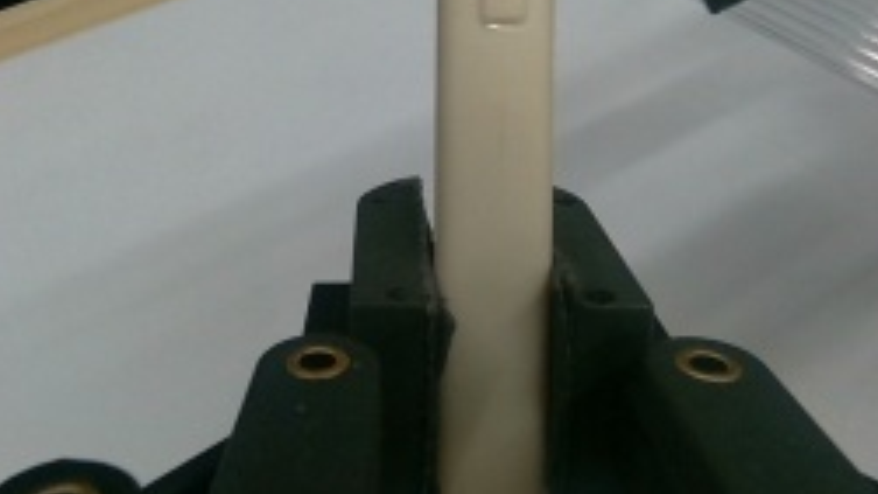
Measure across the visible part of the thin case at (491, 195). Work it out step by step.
Real span ≈ 1.2 cm
Endpoints: (435, 194), (551, 197)
Span in pixels = sqrt((551 - 435)^2 + (197 - 194)^2) = 116 px
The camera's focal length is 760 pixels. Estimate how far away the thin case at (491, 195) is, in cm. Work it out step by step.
Depth = focal length * real span / span in pixels = 760 * 1.2 / 116 = 7.9 cm
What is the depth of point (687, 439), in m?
0.063
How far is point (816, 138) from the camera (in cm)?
27.3
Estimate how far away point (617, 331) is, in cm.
7.6
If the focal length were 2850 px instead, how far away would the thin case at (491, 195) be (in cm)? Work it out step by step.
Depth = focal length * real span / span in pixels = 2850 * 1.2 / 116 = 29.5 cm
